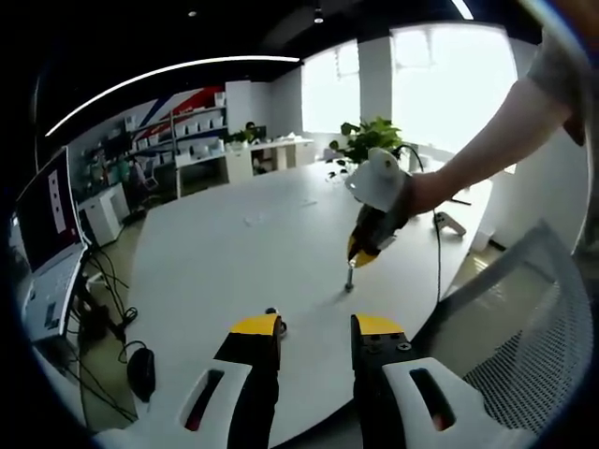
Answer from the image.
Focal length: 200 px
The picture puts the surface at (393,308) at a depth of 34 cm.
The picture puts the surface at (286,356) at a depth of 27 cm.
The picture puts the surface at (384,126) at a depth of 92 cm.
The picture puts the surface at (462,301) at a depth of 31 cm.
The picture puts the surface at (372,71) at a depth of 226 cm.
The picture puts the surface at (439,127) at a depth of 204 cm.
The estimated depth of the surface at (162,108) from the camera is 366 cm.
